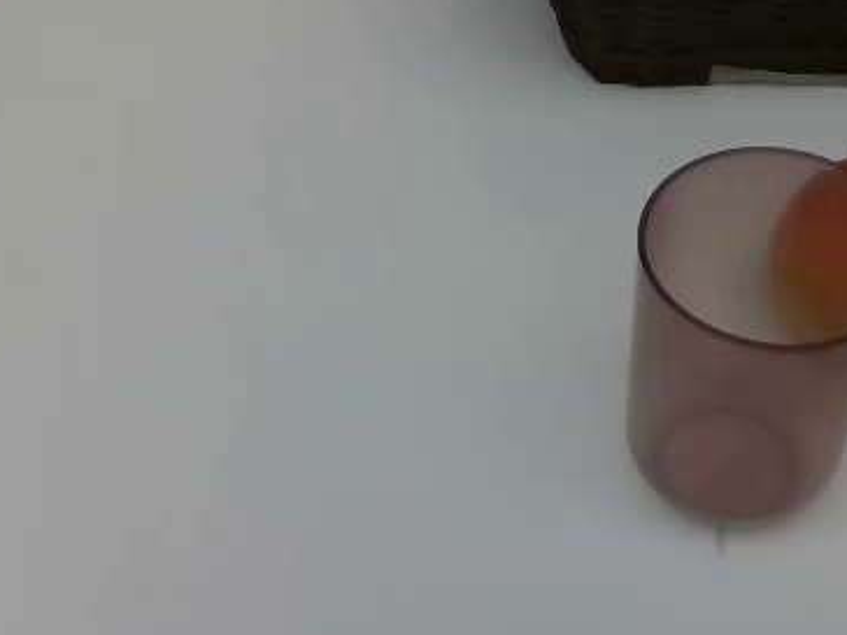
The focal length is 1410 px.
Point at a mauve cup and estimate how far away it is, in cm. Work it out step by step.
Location: (776, 261)
Endpoints: (759, 517), (780, 150)
Size in the image = sqrt((780 - 759)^2 + (517 - 150)^2) = 368 px
Real size: about 10.5 cm
Depth = focal length * real size / size in the image = 1410 * 10.5 / 368 = 40.2 cm
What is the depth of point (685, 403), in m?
0.378
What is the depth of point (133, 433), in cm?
45.1
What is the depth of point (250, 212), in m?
0.504
